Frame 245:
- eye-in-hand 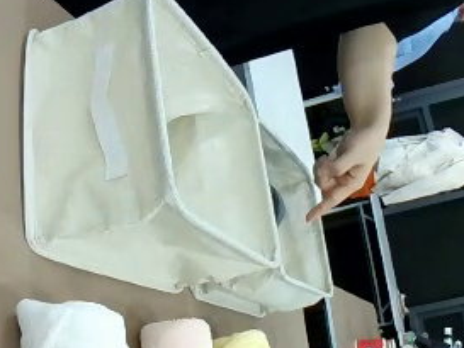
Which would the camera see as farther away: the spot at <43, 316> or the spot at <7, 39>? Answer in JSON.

{"value": "spot at <7, 39>"}

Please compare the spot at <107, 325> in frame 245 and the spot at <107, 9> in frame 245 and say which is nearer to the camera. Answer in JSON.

{"value": "spot at <107, 325> in frame 245"}

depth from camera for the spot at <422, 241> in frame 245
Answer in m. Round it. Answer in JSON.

{"value_m": 4.06}

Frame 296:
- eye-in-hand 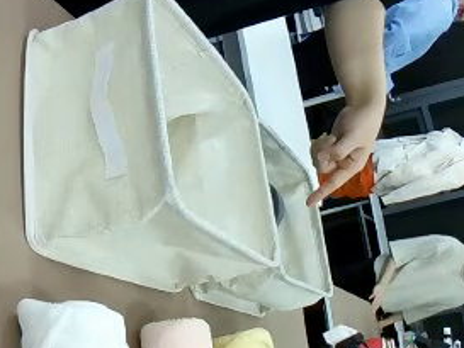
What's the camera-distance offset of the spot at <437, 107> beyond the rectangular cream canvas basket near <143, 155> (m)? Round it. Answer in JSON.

{"value_m": 3.85}

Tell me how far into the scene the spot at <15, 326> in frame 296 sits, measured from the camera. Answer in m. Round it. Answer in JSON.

{"value_m": 0.43}

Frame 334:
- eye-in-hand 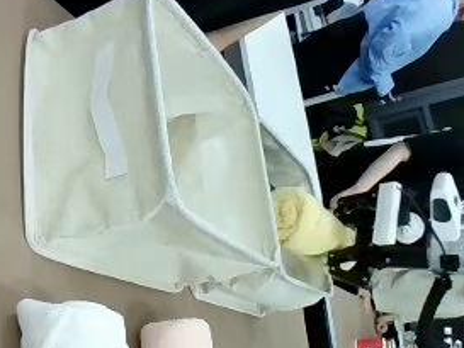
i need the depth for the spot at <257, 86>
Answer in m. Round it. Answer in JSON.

{"value_m": 1.39}

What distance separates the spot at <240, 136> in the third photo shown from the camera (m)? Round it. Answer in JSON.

{"value_m": 0.74}

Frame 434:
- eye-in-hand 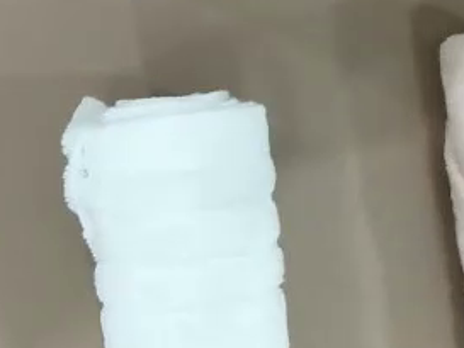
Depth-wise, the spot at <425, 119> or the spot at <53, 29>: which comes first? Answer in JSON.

{"value": "spot at <53, 29>"}

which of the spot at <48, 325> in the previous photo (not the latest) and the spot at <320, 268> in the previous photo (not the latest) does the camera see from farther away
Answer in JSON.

{"value": "spot at <320, 268> in the previous photo (not the latest)"}

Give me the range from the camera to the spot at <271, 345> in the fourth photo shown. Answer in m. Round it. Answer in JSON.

{"value_m": 0.24}

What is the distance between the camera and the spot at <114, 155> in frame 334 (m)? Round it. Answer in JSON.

{"value_m": 0.48}

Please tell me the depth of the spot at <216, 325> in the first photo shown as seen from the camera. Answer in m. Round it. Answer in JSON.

{"value_m": 0.79}

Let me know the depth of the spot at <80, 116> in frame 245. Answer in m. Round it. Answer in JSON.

{"value_m": 0.50}

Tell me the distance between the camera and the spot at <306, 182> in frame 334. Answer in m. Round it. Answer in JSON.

{"value_m": 1.03}

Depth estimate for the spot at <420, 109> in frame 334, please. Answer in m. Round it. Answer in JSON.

{"value_m": 4.34}

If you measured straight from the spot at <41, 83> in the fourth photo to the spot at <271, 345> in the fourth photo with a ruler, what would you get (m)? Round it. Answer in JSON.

{"value_m": 0.16}

